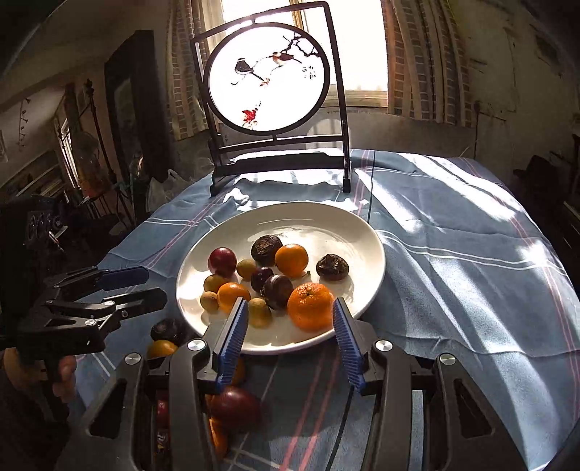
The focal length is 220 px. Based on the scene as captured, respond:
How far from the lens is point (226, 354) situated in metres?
0.077

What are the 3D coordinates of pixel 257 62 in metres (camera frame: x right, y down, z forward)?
(-0.078, -0.426, 0.380)

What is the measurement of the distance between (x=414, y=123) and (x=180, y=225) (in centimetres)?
108.7

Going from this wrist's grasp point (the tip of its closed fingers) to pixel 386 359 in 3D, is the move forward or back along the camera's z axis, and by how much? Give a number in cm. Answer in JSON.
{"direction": "back", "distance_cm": 6.0}

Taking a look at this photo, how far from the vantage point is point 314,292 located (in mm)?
197

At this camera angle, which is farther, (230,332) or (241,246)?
(241,246)

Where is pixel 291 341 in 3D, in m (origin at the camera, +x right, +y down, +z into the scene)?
(0.000, 0.089, 0.197)

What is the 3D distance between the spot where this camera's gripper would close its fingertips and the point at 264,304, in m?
0.094

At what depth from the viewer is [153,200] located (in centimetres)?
113.0

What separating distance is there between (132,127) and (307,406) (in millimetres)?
1914

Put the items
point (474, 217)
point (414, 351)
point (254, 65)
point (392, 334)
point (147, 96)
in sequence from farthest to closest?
point (147, 96)
point (254, 65)
point (474, 217)
point (392, 334)
point (414, 351)

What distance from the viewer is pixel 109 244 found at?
1.890m

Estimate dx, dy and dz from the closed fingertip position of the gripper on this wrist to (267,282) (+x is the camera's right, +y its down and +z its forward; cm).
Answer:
(-2.6, 0.0, 10.0)

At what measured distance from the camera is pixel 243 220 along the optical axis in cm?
35.6

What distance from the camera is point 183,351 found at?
0.071 meters

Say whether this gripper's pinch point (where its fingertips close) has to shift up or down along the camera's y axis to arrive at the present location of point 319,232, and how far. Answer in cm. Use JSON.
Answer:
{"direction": "up", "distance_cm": 5.8}

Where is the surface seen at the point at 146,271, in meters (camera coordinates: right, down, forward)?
(-0.152, 0.026, 0.198)

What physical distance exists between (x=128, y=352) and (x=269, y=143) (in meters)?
0.517

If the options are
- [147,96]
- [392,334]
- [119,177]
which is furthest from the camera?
[119,177]

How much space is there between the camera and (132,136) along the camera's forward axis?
123.5cm

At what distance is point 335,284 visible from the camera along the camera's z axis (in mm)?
249

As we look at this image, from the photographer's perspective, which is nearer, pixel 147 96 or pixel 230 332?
pixel 230 332

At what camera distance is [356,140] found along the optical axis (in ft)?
3.448

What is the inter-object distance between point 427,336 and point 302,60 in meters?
0.553

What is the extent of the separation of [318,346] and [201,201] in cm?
47.1

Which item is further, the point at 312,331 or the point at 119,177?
the point at 119,177

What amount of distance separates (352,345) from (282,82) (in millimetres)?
534
